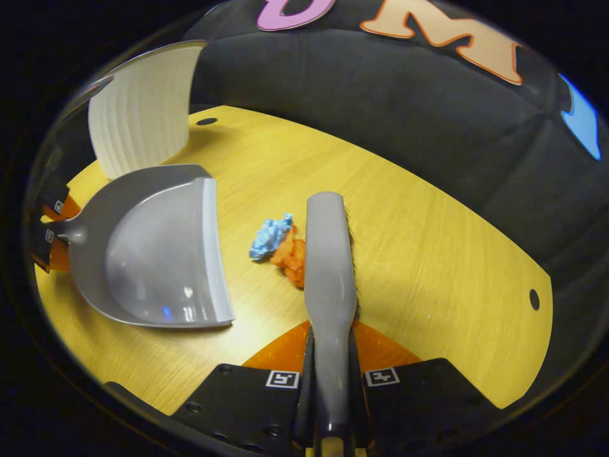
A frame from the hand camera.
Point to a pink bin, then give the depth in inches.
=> I can't tell, because I don't see any pink bin.
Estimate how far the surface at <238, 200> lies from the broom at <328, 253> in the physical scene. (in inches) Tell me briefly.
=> It comes to 6.3 inches.
